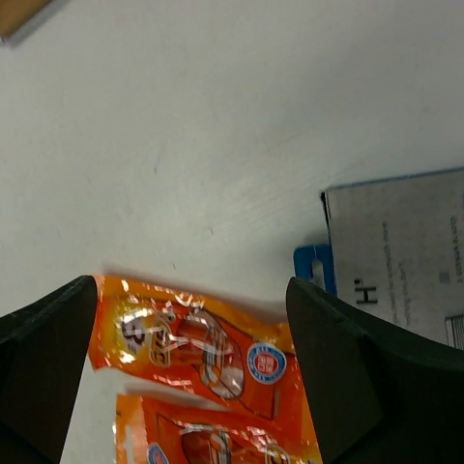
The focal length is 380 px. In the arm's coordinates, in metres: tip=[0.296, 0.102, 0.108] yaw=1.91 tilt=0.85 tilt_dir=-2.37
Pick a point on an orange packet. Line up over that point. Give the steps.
Orange packet: at (188, 342)
Where the gripper would land: (257, 242)
Error right in the image: about -0.041 m
Error up in the image: about -0.068 m
Image right, in the arm's axes = (cos(yaw), sin(yaw)) = (cos(1.91), sin(1.91)) = (-0.333, 0.943)
Image up, in the arm's axes = (-sin(yaw), cos(yaw)) = (-0.943, -0.333)
Move = error right * image right + error up * image up = -0.041 * (-0.333, 0.943) + (-0.068) * (-0.943, -0.333) = (0.078, -0.016) m
New position = tip + move = (0.296, 0.102) + (0.078, -0.016) = (0.374, 0.086) m
Length of the move = sqrt(0.078^2 + (-0.016)^2) = 0.080 m
Lined up before the move (within 0.02 m)? 0.080 >= 0.02, so no
